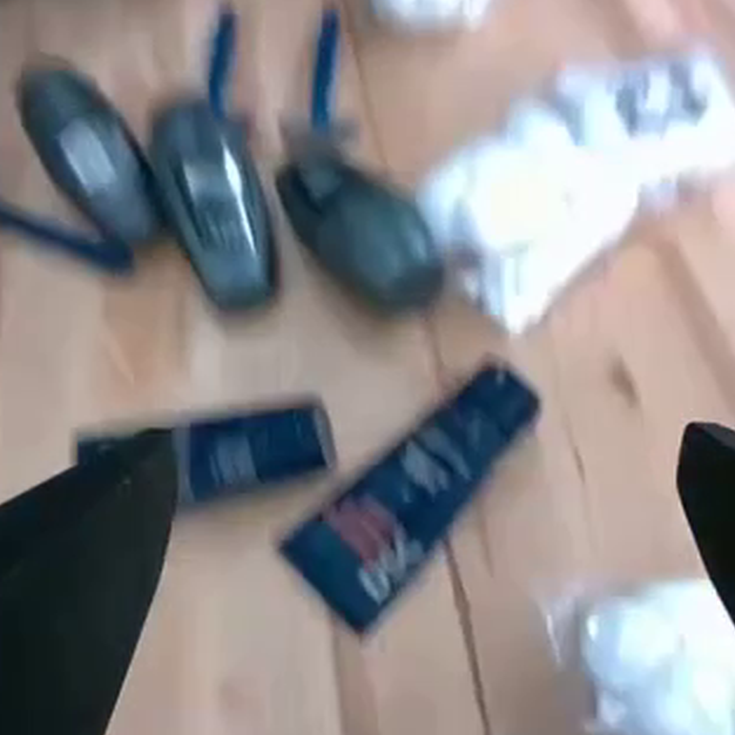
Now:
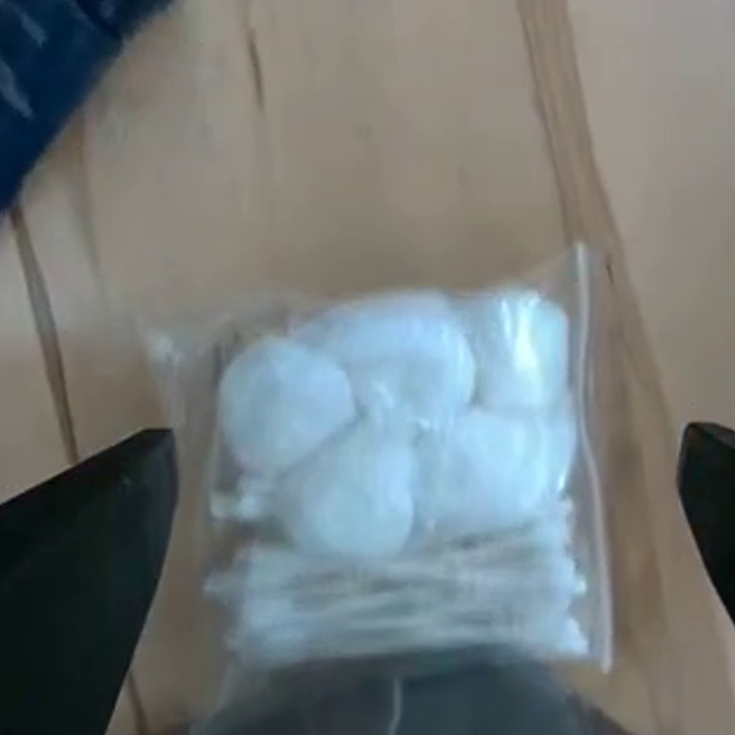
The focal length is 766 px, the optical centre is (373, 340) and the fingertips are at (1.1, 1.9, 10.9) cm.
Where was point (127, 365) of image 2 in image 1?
[512, 632]
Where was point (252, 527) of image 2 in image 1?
out of view
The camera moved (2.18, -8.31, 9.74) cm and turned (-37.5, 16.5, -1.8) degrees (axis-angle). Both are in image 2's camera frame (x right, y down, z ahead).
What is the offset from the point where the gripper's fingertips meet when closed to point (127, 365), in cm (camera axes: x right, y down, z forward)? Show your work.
Same point in image 1: (512, 632)
Lens distortion: small
Corrected for the turn = (512, 632) rotated by (37.5, -16.5, 1.8) degrees = (280, 108)
Shift in y = 108 - 365 = -257 px
Pixels from centre = 108 - 340 = -232 px
Depth = (focal length * move down - pixels from centre * move ahead) / shift = (766 * (-8.31) - (-232) * 9.74) / (-257) = (-6365.46 - (-2259.68)) / (-257) = -4105.78 / (-257) = 16.0 cm
Right of the camera = (x - centre x) * depth / focal length = (127 - 373) * 16.0 / 766 = -5.1 cm
Down from the camera = (y - centre y) * depth / focal length = (365 - 340) * 16.0 / 766 = 0.5 cm
Offset = (right, down, depth) - fingertips = (-5.1, 0.5, 16.0) - (1.1, 1.9, 10.9) = (-6.2, -1.4, 5.1) cm
Between the fingers? no
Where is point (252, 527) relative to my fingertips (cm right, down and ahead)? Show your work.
Same point in image 1: out of view, so can't triangulate
Depth by eye ≈ 15.7 cm
Right of the camera = (x - centre x) * depth / focal length = (252 - 373) * 15.7 / 766 = -2.5 cm
Down from the camera = (y - centre y) * depth / focal length = (527 - 340) * 15.7 / 766 = 3.8 cm
Offset = (right, down, depth) - fingertips = (-2.5, 3.8, 15.7) - (1.1, 1.9, 10.9) = (-3.6, 1.9, 4.8) cm
Between the fingers? no
